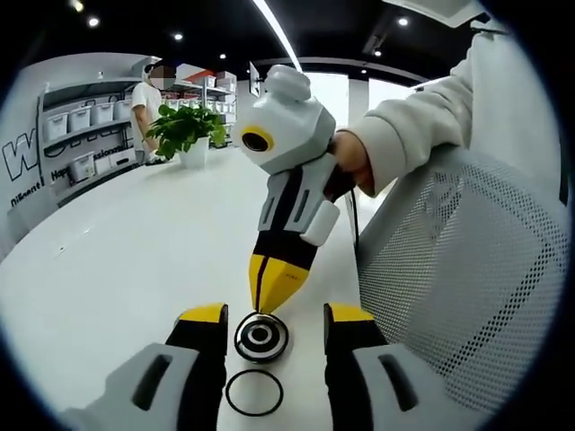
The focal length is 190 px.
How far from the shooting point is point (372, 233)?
258 millimetres

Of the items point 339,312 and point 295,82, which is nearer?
point 339,312

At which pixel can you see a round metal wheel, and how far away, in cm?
(261, 337), 13.1 cm

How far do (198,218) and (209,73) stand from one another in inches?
173.29

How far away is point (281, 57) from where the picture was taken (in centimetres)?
354.8

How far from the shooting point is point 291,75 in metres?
0.115

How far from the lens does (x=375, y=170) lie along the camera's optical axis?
175mm

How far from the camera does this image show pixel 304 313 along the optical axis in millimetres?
171

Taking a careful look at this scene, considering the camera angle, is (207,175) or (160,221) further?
(207,175)

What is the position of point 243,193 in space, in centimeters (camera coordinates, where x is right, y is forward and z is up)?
(-9.5, 45.1, 6.2)

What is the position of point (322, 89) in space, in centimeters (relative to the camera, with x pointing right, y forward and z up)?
(108.5, 434.6, 362.8)

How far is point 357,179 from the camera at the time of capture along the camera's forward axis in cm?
18.5

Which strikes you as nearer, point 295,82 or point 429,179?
point 295,82

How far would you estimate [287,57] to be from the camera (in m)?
3.535

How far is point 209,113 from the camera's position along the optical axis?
0.675 metres

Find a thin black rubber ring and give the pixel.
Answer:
(253, 391)

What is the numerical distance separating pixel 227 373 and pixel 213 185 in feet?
1.586

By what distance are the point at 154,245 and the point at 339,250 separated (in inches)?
11.35

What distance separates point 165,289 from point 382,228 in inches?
11.61
